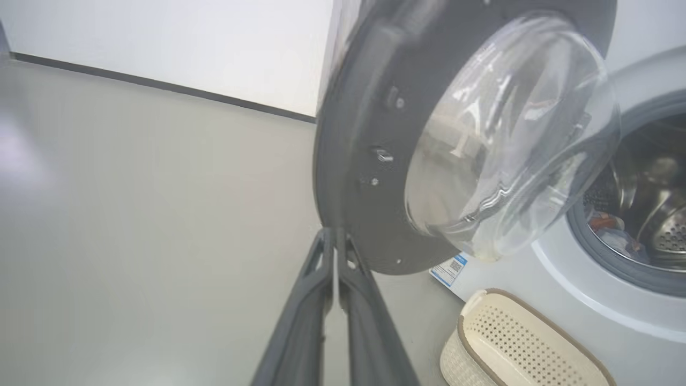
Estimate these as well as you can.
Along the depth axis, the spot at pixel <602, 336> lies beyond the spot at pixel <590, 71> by 242 mm.
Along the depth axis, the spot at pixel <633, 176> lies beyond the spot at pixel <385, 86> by 449 mm.
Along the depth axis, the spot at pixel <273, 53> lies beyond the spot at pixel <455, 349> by 842 mm.
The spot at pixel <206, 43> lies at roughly 1303 mm from the camera.
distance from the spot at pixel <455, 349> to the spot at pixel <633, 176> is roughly 644 mm
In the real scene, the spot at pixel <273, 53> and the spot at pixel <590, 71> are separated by 1377 mm, point to point.
